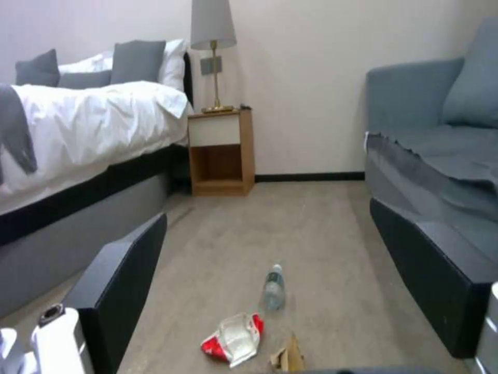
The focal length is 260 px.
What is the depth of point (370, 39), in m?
1.70
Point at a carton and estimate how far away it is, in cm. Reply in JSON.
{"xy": [233, 341], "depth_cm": 61.6}
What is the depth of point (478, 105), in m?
1.12
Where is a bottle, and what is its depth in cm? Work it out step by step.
Pixel: (274, 289)
Endpoints: (264, 287), (284, 287)
Span in pixels = 284 - 264 = 20 px
Real span ≈ 5.9 cm
Depth = focal length · real span / span in pixels = 260 · 5.9 / 20 = 76.7 cm
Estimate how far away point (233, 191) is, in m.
1.79
